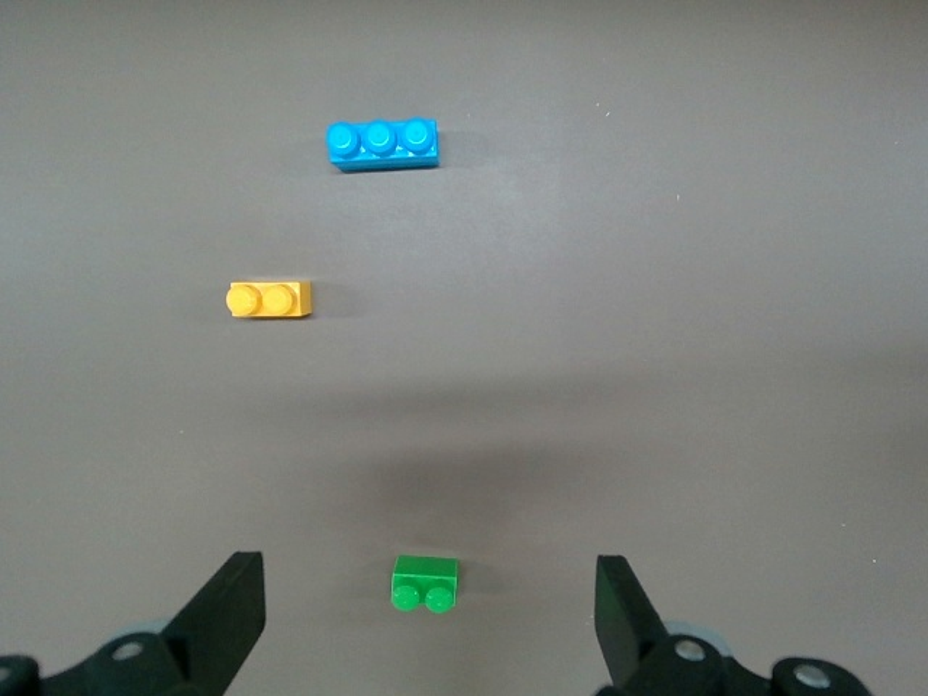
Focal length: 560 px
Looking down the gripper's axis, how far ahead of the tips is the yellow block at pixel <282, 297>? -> 33.7 centimeters
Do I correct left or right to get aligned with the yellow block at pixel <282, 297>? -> left
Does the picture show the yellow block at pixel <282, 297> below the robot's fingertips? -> no
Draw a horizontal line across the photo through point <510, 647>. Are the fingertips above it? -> yes
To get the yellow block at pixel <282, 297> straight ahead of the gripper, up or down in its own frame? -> up
